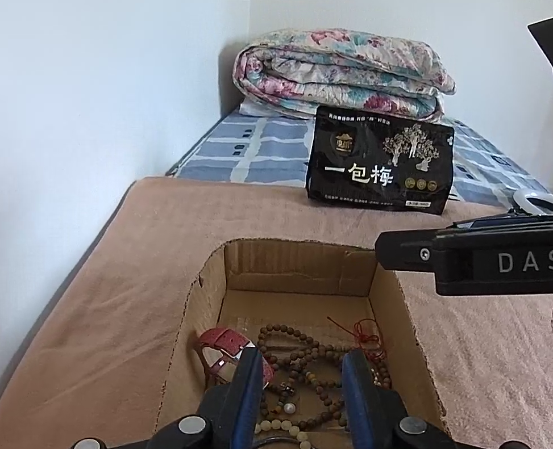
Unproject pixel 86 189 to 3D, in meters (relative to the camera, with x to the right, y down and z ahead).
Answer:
(-0.262, -0.055, 0.433)

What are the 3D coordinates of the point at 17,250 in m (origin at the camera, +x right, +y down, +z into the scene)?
(-0.276, 0.017, 0.297)

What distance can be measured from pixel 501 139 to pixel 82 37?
1.852 m

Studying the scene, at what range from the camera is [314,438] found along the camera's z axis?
22.1cm

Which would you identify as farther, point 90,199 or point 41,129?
point 90,199

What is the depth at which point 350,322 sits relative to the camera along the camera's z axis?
1.077 ft

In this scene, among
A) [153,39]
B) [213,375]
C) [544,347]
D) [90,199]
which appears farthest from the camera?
[153,39]

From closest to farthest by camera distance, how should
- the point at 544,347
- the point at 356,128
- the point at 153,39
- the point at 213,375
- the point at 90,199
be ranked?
the point at 213,375 → the point at 544,347 → the point at 90,199 → the point at 356,128 → the point at 153,39

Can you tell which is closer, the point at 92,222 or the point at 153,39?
the point at 92,222

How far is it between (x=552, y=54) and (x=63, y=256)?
1.582 feet

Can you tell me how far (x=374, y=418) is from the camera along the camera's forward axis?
0.245 ft

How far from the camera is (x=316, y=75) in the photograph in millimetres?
1068

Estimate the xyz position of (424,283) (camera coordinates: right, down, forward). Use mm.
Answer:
(179, 68, 392)

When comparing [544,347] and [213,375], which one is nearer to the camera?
[213,375]

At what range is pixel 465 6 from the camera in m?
1.233

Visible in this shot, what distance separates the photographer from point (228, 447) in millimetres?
68

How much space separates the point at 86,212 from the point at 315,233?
321 millimetres

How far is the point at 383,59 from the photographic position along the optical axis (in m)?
0.997

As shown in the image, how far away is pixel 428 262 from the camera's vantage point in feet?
0.444

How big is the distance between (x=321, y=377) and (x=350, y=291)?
11.5 cm

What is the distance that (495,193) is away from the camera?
69.8 centimetres

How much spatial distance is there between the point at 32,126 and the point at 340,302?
1.287 feet

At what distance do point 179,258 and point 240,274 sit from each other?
0.327 ft
